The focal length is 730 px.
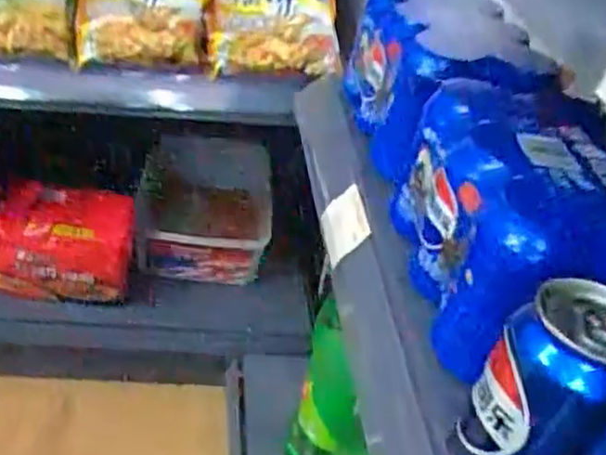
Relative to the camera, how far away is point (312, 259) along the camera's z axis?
104.2 centimetres

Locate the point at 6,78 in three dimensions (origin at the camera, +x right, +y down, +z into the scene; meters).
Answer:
(-0.367, -0.184, 0.876)

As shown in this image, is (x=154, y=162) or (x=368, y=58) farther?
(x=154, y=162)

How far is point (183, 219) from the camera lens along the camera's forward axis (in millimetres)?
1010

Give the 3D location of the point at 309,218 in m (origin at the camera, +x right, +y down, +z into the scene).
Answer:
(0.008, -0.012, 0.992)

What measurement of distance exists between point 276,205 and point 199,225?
11.1 centimetres

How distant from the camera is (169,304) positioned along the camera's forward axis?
1094 mm

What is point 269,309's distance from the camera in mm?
1084

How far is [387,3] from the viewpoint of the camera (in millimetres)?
660

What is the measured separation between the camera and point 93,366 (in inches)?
44.03

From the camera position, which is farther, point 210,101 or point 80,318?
point 80,318

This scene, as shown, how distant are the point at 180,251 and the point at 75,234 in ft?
0.500

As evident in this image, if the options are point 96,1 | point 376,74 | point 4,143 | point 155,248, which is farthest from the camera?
point 155,248

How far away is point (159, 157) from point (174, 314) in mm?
282

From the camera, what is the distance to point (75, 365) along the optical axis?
1118 mm

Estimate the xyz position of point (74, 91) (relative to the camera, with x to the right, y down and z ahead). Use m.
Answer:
(-0.282, -0.168, 0.883)

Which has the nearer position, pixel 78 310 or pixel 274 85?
pixel 274 85

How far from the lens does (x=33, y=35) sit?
0.856m

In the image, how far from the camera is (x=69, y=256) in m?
1.007

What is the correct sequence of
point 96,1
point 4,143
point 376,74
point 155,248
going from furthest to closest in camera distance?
1. point 155,248
2. point 4,143
3. point 96,1
4. point 376,74

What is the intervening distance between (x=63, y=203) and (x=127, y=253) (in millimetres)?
121

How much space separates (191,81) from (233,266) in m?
0.308

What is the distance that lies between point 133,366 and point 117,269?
0.178m
